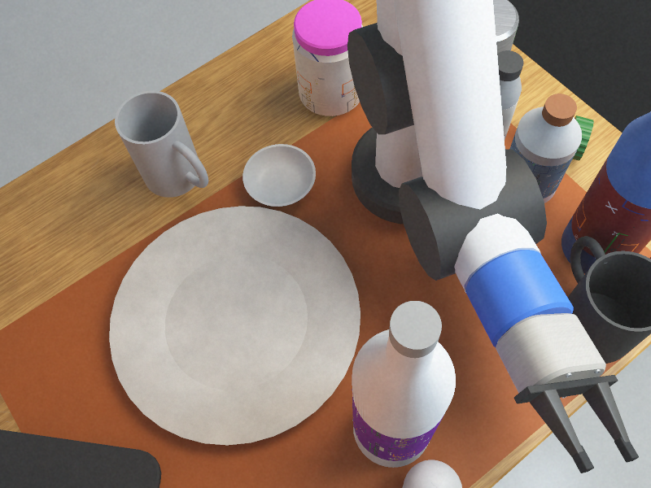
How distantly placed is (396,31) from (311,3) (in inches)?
9.28

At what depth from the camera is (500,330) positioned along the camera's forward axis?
561mm

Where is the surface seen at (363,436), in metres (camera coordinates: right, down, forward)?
(0.032, 0.164, 0.579)

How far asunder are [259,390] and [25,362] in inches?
9.89

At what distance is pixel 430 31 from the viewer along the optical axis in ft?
1.66

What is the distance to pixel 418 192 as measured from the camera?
609 mm

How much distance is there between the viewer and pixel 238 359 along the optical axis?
69.8 cm

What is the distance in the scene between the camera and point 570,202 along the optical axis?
76.8 centimetres

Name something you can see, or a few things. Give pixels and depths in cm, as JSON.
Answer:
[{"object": "bottle", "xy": [401, 386], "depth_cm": 45.2}]

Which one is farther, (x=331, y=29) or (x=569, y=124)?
(x=331, y=29)

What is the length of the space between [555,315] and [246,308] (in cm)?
32.0

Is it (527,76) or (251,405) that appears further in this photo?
(527,76)

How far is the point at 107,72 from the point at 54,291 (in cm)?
121.2

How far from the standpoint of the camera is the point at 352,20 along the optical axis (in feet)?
2.43

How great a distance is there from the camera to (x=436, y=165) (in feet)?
1.91

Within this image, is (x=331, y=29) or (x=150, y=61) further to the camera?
(x=150, y=61)

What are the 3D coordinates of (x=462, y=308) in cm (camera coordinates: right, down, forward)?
(14.5, 6.8, 71.7)

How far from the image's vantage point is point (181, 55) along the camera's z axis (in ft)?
5.99
